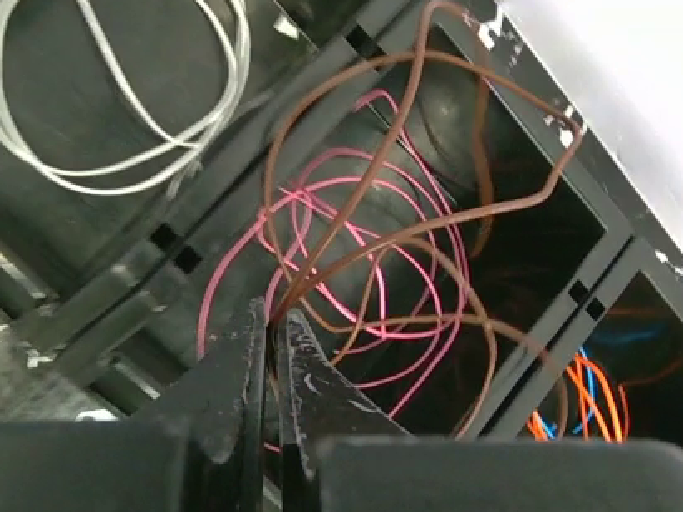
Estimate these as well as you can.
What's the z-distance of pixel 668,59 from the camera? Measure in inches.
10.9 inches

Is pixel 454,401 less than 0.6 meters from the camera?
yes

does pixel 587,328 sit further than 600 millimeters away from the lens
no

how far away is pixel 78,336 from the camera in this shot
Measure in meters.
0.204 meters

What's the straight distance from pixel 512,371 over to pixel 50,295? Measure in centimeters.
16.0 centimeters

